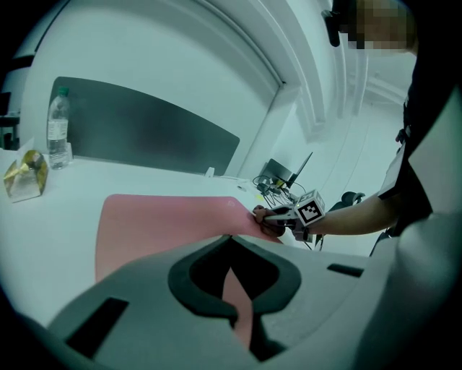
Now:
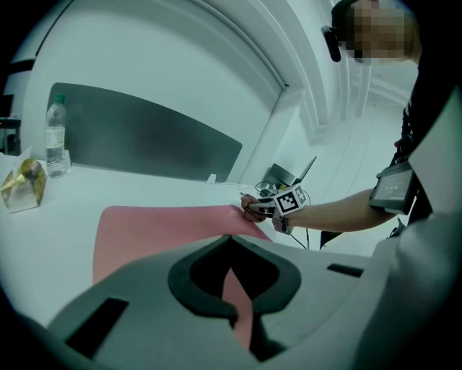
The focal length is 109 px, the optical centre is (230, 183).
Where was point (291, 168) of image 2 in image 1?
[288, 164]
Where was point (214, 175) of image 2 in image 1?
[212, 169]
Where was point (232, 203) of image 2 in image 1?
[231, 195]
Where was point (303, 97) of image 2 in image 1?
[300, 94]
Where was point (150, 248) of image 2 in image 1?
[152, 234]
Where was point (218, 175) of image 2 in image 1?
[216, 169]
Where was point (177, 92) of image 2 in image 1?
[176, 87]
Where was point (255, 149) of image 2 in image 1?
[253, 145]
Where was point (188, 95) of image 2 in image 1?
[187, 91]
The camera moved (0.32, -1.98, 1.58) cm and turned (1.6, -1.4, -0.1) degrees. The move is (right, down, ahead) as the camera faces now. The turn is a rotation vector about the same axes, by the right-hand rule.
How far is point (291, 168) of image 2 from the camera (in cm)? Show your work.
In image 1: (288, 164)
Lens distortion: small
With the camera's turn undone = (288, 164) rotated by (-1.6, 1.4, 0.1) degrees = (291, 167)
Disparity in y = 167 - 168 = -1 px, too small to triangulate
Depth: about 137.6 cm
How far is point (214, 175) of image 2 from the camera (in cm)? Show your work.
In image 1: (212, 169)
Lens distortion: small
With the camera's turn undone = (212, 169) rotated by (-1.6, 1.4, 0.1) degrees = (215, 172)
Disparity in y = 172 - 175 = -3 px, too small to triangulate
Depth: about 54.0 cm
